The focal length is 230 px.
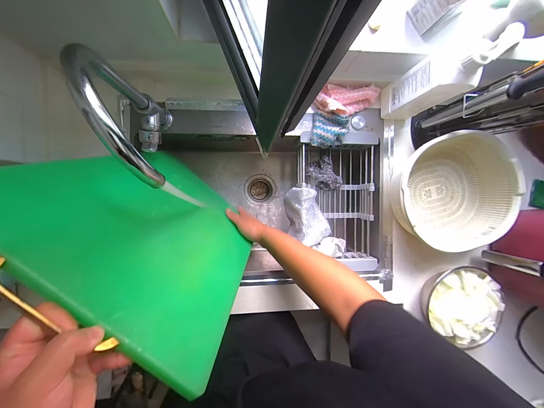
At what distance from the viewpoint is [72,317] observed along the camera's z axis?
0.223 m

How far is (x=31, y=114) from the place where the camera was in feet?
1.495

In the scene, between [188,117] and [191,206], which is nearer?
[191,206]

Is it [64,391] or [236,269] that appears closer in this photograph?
[64,391]

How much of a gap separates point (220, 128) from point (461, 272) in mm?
700

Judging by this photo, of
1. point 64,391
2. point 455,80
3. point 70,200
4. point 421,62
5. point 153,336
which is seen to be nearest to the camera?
point 64,391

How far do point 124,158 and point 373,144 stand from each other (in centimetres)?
58.4

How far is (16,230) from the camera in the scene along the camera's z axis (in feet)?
0.766

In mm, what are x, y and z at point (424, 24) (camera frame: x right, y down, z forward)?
(305, -357, 466)

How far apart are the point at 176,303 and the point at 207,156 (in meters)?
0.615

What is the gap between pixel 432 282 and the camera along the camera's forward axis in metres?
0.610

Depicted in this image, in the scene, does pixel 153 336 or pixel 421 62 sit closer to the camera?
pixel 153 336

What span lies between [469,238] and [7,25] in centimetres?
104.3

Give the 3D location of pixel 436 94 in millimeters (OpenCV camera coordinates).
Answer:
(337, -225, 480)

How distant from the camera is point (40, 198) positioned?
0.903ft

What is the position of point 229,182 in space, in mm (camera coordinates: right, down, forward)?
(-141, -70, 778)

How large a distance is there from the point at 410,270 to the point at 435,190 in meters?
0.224

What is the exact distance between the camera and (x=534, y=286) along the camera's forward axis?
53.5 cm

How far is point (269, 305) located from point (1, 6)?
0.781m

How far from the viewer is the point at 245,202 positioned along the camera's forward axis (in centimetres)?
80.0

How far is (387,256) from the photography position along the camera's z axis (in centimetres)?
63.7

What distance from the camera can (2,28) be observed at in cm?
40.2

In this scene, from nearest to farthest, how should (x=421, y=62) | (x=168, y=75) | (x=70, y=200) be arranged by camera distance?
(x=70, y=200)
(x=421, y=62)
(x=168, y=75)
